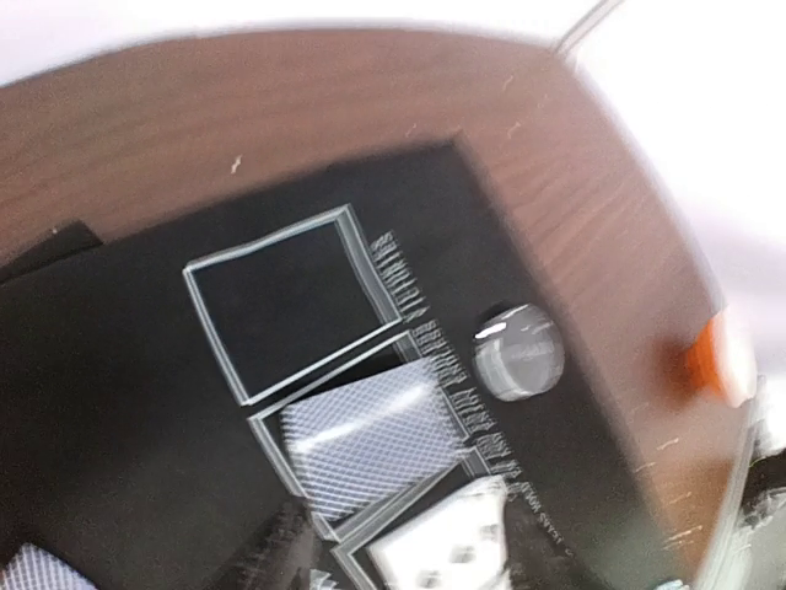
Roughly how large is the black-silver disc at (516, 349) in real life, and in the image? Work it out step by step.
True size ~ 5.7 cm
Opposite edges: (505, 311), (531, 394)
Size in the image = sqrt((531 - 505)**2 + (394 - 311)**2) = 87 px
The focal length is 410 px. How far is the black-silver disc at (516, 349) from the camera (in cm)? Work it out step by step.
Depth = focal length * true size / size in the image = 410 * 5.7 / 87 = 26.9 cm
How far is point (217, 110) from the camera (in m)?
0.22
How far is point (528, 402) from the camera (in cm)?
25.8
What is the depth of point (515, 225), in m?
0.32
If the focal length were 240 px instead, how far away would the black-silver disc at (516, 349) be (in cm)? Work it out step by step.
Depth = focal length * true size / size in the image = 240 * 5.7 / 87 = 15.7 cm
